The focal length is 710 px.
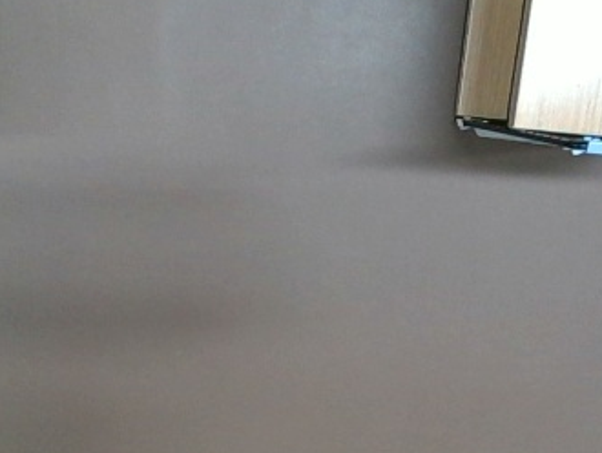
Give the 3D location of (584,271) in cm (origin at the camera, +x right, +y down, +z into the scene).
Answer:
(26.2, 4.2, 64.3)

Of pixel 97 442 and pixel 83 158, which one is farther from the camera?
pixel 97 442

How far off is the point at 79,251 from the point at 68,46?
6.84 inches

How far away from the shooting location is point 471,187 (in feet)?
2.05

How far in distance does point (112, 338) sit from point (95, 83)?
0.23m

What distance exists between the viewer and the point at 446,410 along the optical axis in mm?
665

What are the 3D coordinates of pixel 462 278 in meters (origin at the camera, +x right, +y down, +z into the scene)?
(0.148, 0.048, 0.641)

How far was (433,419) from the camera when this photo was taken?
666 mm

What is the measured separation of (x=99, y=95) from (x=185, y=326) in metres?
0.21

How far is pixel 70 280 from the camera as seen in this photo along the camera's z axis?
0.63 m

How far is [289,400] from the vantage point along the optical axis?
0.66 metres

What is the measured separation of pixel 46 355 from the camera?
25.29 inches

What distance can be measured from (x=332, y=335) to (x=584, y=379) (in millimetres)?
249

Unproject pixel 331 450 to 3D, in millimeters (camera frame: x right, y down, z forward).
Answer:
(29, 217, 670)

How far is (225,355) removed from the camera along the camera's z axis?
0.65 m

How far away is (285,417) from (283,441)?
0.99 inches

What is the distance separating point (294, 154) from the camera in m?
0.61

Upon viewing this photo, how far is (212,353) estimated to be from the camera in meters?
0.65

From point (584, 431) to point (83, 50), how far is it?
0.58 meters

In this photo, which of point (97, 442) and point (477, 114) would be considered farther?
point (97, 442)
